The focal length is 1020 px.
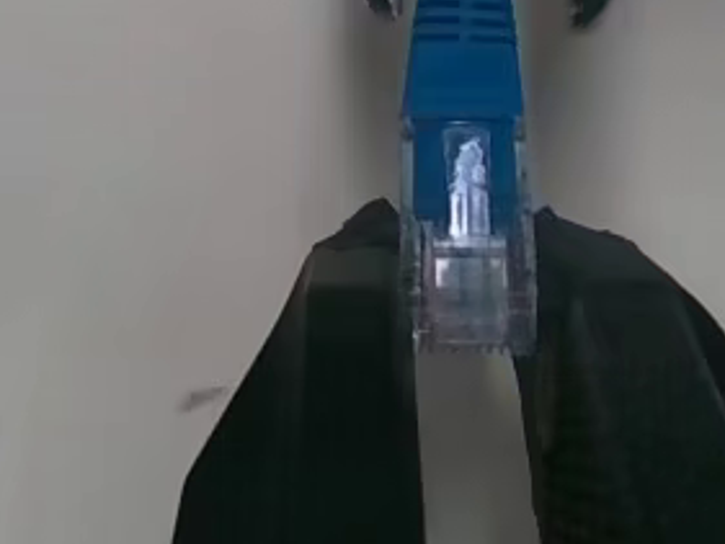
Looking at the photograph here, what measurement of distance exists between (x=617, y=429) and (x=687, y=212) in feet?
0.266

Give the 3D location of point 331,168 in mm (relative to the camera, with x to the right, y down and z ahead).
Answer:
(-5, -16, 159)

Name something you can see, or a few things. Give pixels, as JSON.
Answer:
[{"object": "clear ribbed plug", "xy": [473, 233]}]

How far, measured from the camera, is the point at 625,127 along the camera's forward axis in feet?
0.492

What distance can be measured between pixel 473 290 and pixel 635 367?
19mm

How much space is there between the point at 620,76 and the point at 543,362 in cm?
8.4

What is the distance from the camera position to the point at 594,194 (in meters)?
0.145

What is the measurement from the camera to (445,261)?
89 mm

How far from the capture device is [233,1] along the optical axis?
0.184 m

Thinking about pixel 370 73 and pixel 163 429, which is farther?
pixel 370 73

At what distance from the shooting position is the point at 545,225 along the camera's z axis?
0.095 metres

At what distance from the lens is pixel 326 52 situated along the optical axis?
17.2cm

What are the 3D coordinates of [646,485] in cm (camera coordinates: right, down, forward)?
(1.7, 1.3, 6.4)

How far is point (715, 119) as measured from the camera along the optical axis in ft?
0.482

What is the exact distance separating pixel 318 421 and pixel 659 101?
0.100m

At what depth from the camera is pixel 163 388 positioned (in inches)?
5.75

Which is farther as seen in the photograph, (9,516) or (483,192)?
(9,516)

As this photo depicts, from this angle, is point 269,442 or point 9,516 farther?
point 9,516
